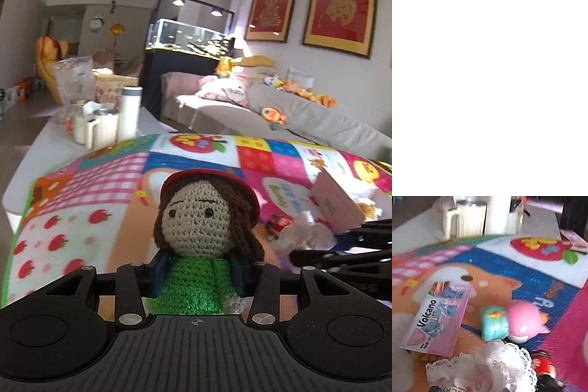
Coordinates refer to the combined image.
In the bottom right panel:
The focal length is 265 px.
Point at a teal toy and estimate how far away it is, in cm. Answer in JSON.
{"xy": [492, 324], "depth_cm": 24.8}
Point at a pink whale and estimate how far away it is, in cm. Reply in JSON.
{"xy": [524, 322], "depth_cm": 24.7}
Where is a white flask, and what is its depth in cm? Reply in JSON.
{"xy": [500, 205], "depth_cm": 66.5}
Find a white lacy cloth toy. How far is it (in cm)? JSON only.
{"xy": [481, 374], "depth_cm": 13.1}
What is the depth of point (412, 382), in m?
0.214
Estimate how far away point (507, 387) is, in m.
0.130
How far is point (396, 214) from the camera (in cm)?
244.1
